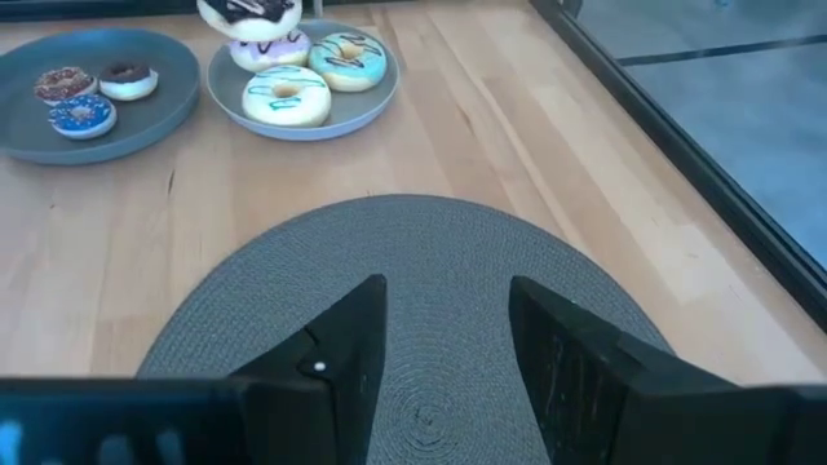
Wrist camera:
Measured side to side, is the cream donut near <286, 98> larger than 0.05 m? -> yes
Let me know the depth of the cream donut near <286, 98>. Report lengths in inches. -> Close to 15.2 in.
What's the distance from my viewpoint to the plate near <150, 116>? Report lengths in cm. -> The depth is 39.0 cm.
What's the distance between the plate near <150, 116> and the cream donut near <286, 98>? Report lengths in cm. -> Around 13.0 cm, point to point.
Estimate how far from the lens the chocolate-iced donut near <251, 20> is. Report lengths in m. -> The depth is 0.353 m.
